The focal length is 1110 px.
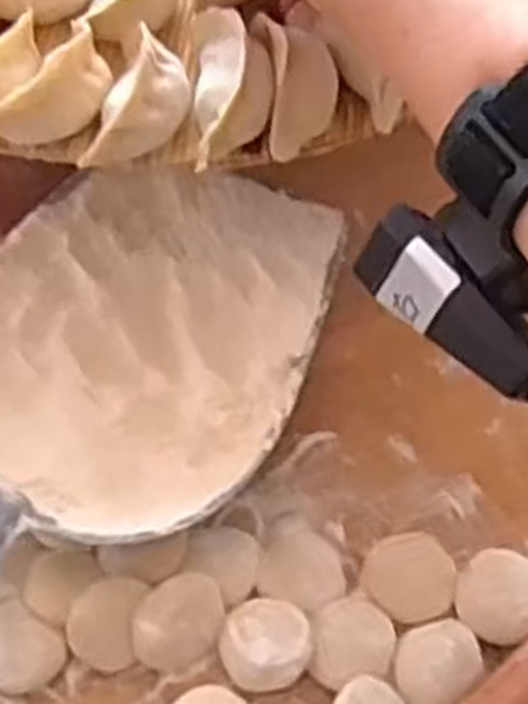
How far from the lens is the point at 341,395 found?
501mm

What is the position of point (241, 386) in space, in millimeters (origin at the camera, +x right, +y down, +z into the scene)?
(-10, 14, 474)

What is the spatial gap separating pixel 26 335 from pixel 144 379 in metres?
0.06

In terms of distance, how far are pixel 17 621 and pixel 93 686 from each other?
0.04 meters

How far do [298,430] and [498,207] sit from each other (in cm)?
21.4

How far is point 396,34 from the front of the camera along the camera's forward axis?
329 millimetres

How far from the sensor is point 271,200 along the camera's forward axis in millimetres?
529

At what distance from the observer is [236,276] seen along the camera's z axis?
0.51 m

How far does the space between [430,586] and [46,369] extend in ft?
0.60

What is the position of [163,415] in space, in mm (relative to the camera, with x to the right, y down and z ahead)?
(-42, 26, 472)

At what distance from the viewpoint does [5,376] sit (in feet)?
1.56

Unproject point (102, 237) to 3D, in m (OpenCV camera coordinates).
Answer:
(-0.075, -0.053, 0.512)

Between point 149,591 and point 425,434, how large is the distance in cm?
13.6

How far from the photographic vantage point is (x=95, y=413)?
473 millimetres

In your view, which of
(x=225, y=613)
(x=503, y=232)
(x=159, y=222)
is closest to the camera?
(x=503, y=232)

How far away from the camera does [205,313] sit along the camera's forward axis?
49.8cm

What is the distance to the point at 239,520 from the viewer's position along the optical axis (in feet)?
1.57

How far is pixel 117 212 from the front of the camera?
1.723 ft

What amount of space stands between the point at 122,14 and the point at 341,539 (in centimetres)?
23.6

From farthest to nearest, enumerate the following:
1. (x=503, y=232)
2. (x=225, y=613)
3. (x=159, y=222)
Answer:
(x=159, y=222) → (x=225, y=613) → (x=503, y=232)

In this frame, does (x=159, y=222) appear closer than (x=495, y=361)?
No

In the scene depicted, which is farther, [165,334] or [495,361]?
[165,334]

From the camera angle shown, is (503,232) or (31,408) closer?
(503,232)
